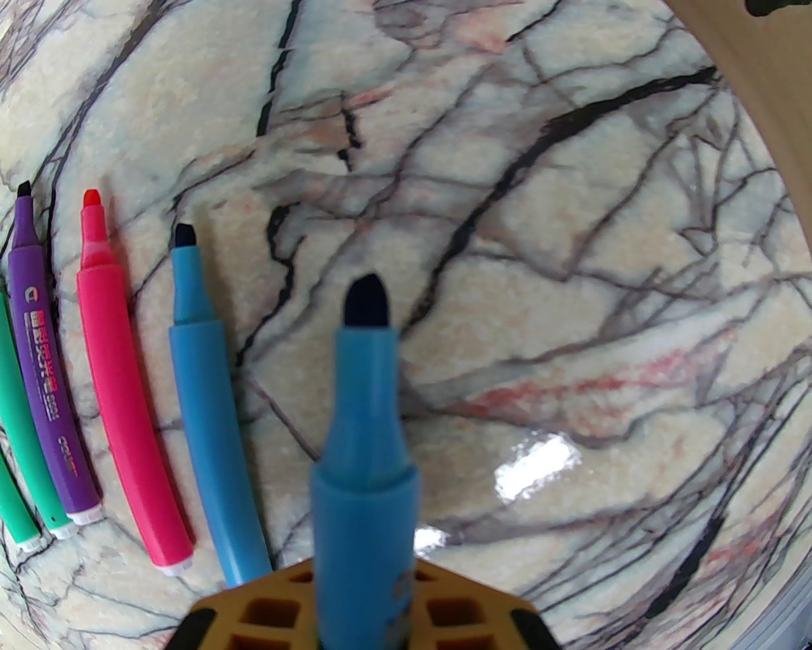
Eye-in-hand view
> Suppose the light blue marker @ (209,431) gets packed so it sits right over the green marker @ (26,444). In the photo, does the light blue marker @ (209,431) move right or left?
Left.
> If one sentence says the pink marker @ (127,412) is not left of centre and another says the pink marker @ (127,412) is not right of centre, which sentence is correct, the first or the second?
The second.
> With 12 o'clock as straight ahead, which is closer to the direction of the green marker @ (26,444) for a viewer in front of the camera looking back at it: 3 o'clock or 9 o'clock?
3 o'clock.
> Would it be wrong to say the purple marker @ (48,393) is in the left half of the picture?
No.
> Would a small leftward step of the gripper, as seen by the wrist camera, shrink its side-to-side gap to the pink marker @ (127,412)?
Yes.
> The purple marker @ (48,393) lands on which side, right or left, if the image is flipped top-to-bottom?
Left.
